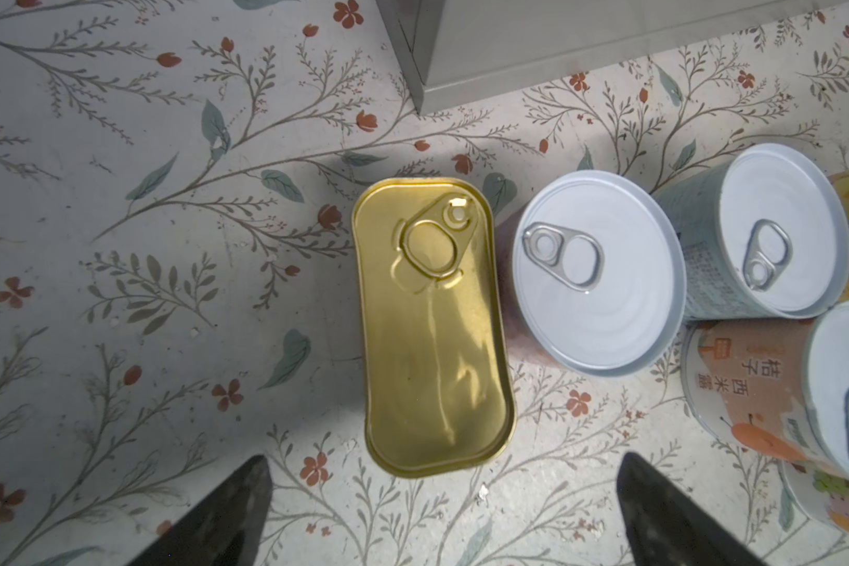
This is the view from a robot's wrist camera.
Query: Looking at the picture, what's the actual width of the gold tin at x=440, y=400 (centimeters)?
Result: It measures about 5.2 cm.
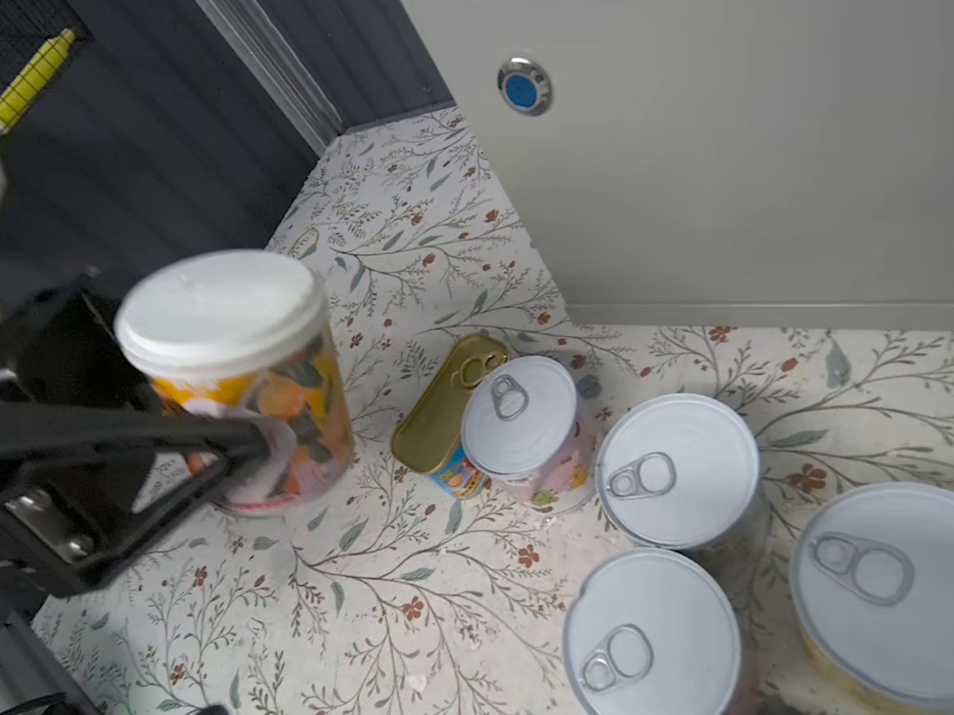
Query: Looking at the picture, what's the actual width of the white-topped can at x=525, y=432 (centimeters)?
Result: It measures about 7.1 cm.
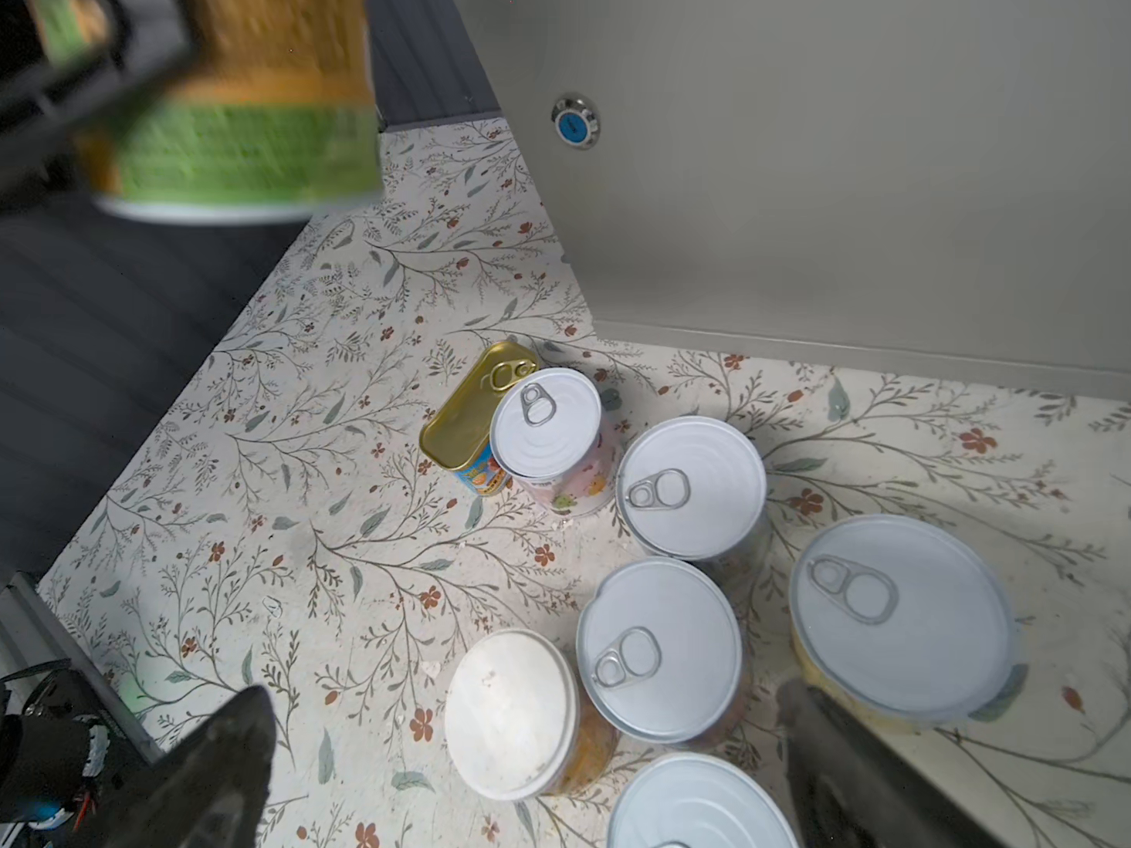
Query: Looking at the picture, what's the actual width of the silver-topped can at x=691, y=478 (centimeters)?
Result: It measures about 7.3 cm.
